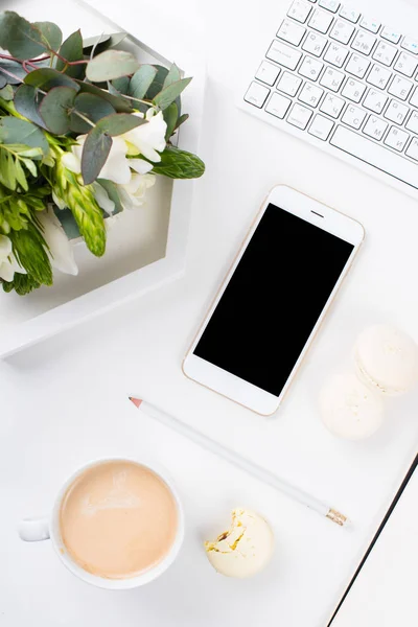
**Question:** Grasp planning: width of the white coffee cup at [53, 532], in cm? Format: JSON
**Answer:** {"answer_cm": 8.7}

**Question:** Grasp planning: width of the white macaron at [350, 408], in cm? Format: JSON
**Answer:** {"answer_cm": 5.0}

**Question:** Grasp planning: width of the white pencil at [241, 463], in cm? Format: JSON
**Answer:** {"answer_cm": 0.8}

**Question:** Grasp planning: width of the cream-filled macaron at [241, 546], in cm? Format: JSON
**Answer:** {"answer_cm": 4.9}

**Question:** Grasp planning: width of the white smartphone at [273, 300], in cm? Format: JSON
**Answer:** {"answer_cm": 7.7}

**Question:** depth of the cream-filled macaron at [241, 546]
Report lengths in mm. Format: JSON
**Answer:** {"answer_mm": 668}

